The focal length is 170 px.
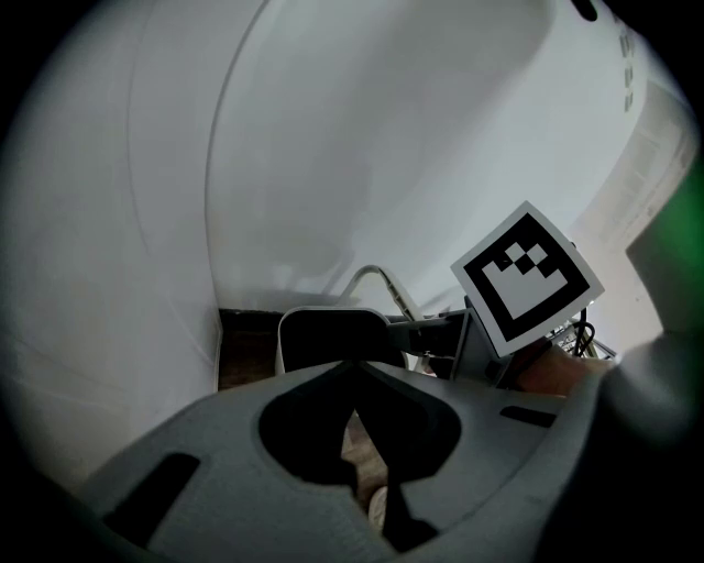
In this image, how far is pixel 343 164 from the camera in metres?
0.17

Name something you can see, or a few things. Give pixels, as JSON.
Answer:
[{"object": "container", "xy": [330, 335]}]

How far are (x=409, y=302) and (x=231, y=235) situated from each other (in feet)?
0.81

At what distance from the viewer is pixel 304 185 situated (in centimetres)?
17.5

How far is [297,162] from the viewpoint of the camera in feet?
0.50

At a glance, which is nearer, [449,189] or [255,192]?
[255,192]

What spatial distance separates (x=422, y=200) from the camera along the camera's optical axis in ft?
0.75

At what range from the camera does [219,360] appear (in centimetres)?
30.8

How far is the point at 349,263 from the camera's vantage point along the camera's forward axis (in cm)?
30.0

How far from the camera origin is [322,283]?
32.6 centimetres

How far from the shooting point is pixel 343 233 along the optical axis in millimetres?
246

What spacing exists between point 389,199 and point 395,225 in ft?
0.17

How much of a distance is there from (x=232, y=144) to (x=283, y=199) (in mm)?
83

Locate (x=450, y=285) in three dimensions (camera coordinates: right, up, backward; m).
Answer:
(0.316, -0.014, -0.480)

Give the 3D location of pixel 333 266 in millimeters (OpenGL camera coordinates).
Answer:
(-30, 26, -297)

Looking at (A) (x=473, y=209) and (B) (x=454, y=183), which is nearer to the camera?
(B) (x=454, y=183)

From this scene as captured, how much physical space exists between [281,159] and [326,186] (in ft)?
0.20

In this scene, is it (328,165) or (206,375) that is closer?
(328,165)
